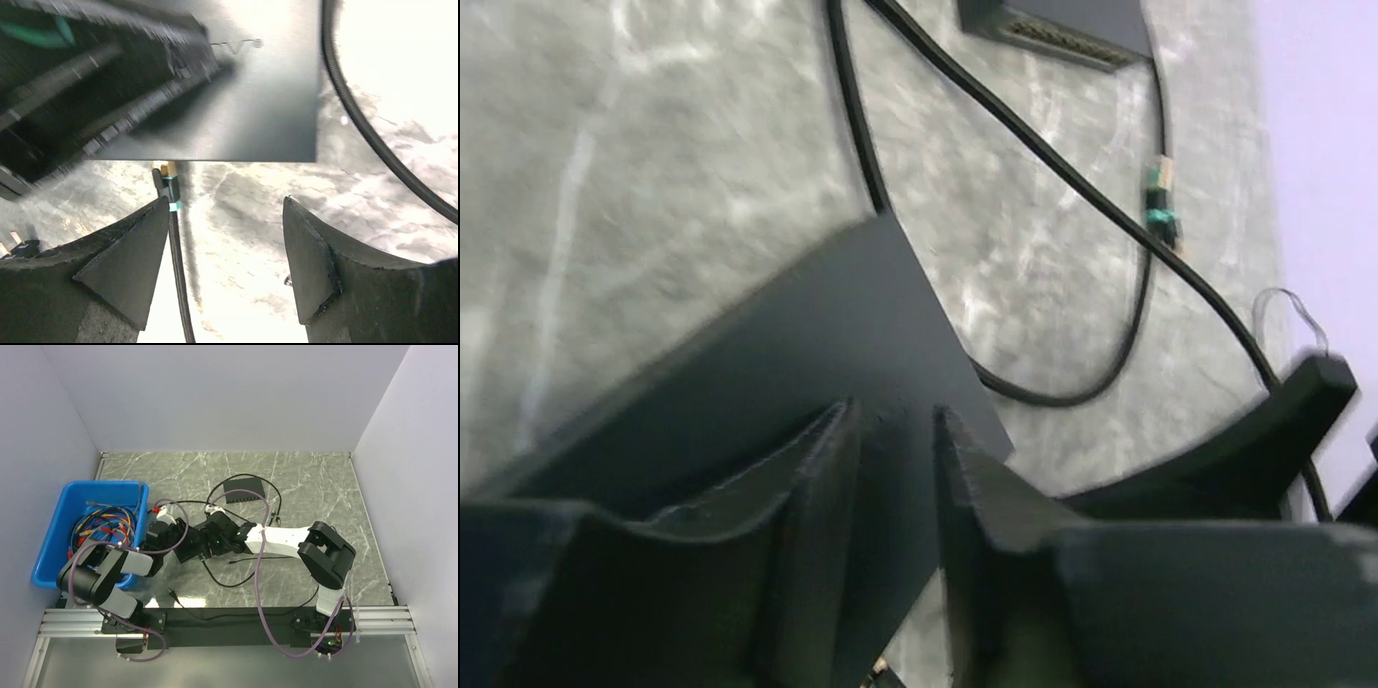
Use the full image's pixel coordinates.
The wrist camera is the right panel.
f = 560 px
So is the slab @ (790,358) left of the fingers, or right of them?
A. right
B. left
B
